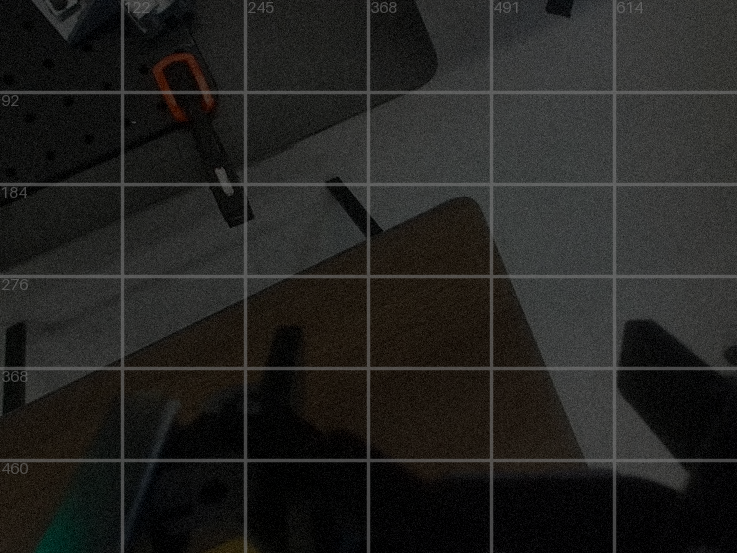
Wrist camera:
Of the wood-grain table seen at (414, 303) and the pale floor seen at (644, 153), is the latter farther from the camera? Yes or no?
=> Yes
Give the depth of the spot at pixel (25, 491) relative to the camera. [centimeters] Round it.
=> 45
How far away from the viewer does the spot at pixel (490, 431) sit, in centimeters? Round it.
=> 53
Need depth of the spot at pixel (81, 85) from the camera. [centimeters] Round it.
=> 37
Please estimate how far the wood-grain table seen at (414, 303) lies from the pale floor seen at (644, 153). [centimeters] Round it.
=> 101
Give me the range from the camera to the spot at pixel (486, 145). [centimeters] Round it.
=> 122
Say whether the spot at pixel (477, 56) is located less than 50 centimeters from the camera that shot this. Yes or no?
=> No
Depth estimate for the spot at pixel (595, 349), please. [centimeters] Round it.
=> 131
